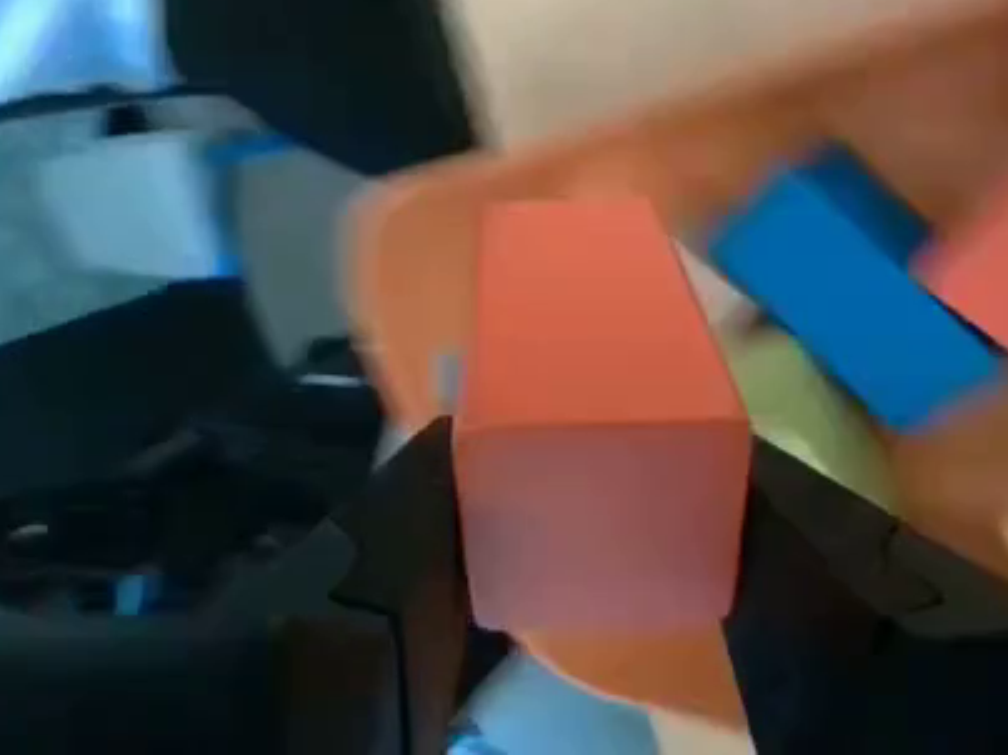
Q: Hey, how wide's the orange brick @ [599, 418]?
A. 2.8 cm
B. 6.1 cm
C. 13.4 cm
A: A.
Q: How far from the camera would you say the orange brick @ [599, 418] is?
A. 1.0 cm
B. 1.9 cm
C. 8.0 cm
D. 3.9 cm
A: C.
